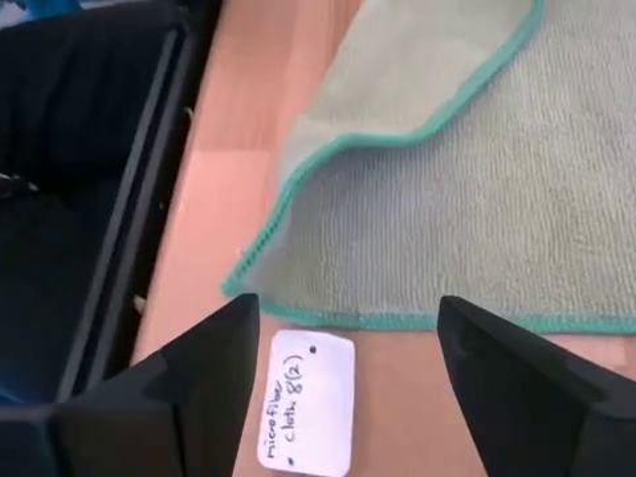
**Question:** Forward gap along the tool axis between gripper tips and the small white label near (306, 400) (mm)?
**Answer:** Approximately 37 mm.

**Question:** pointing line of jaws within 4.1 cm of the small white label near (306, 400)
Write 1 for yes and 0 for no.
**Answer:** 0

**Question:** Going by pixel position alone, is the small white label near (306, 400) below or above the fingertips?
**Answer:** Below.

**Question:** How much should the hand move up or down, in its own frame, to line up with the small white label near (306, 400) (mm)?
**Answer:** 60 mm down.

